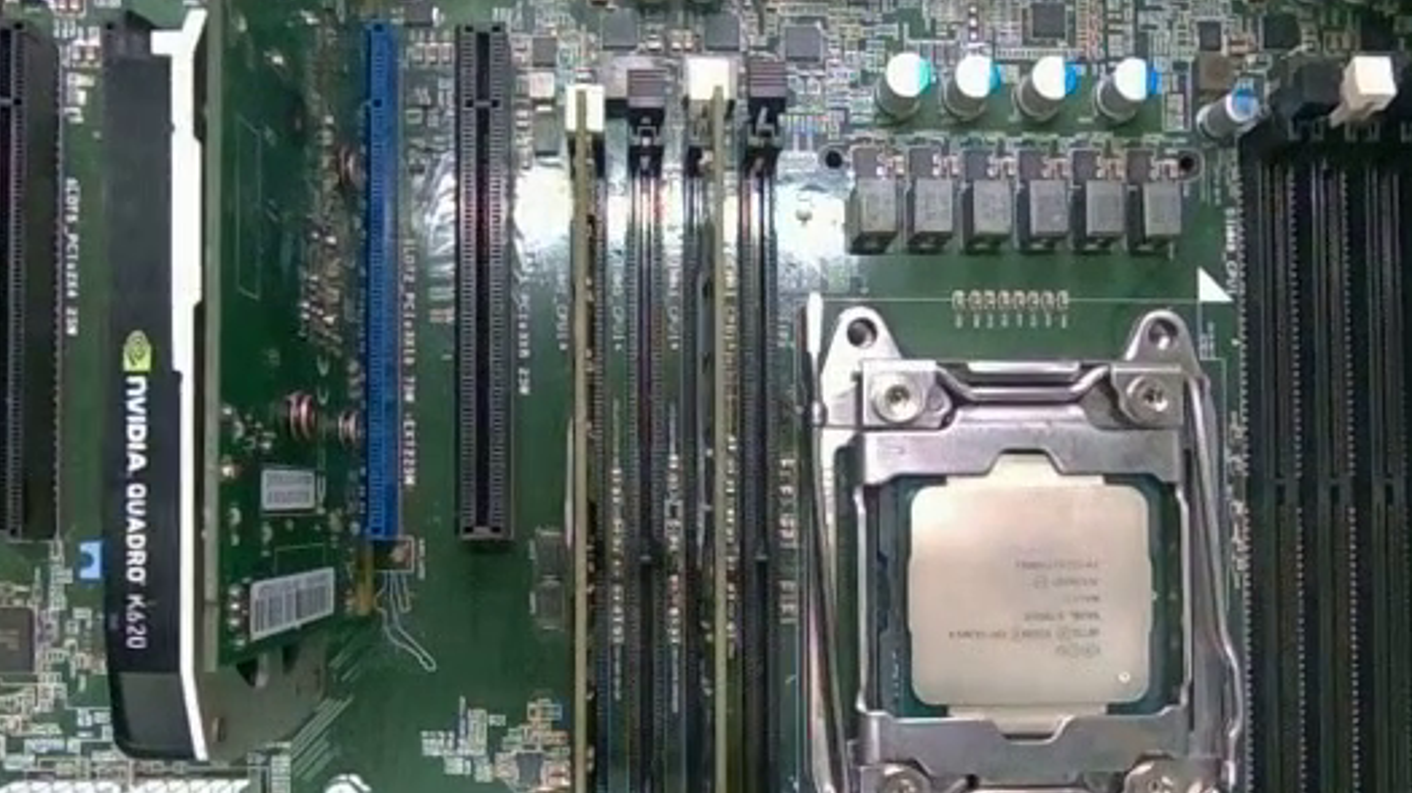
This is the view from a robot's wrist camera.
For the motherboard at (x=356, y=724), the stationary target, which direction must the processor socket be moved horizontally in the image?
Left

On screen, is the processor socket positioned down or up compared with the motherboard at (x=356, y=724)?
Up

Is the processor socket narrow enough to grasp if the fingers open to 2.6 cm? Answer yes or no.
No

